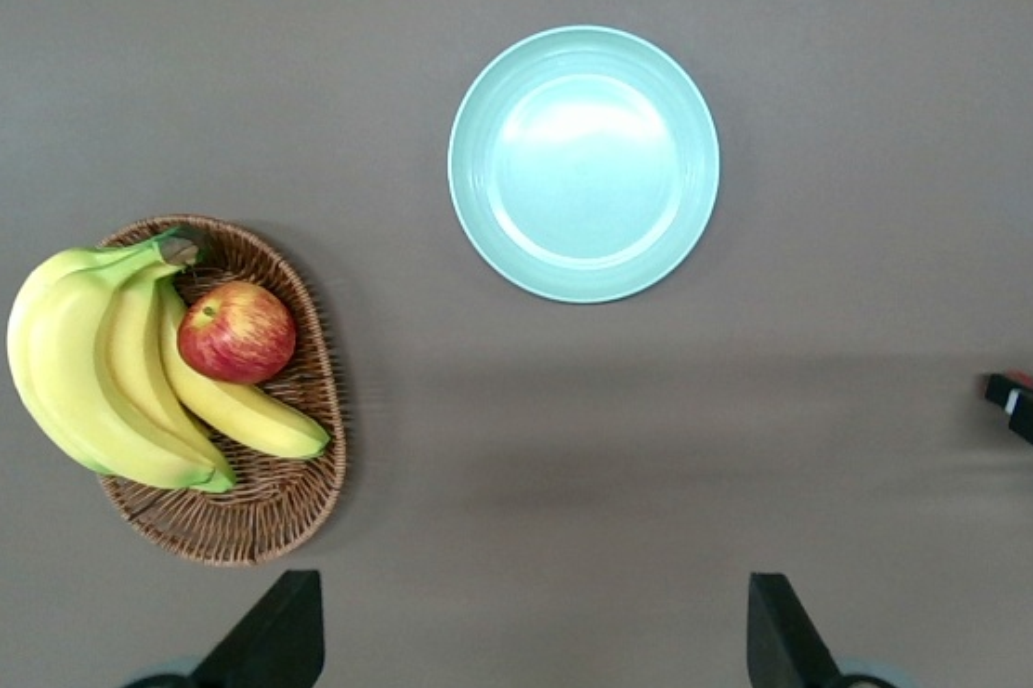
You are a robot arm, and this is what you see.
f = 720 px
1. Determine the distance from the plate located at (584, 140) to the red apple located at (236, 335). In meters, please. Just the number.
0.284
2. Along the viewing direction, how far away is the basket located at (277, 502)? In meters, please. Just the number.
0.579
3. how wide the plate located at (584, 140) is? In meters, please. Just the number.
0.197
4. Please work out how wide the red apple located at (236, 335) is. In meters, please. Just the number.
0.074
